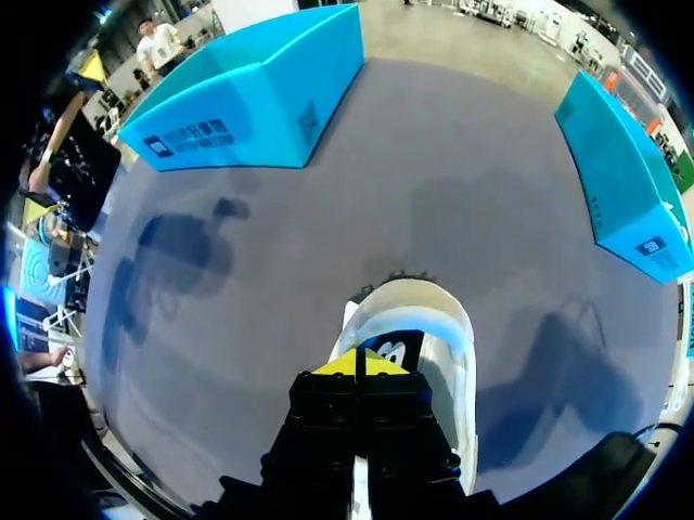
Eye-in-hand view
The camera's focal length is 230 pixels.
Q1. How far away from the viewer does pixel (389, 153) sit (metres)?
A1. 0.24 metres

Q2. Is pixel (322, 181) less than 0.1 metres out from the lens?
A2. No

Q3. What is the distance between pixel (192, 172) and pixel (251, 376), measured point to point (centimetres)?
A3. 32 centimetres

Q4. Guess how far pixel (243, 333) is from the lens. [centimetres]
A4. 20 centimetres

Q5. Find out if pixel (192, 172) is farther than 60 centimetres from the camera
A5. No

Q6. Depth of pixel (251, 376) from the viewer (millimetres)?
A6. 189 millimetres

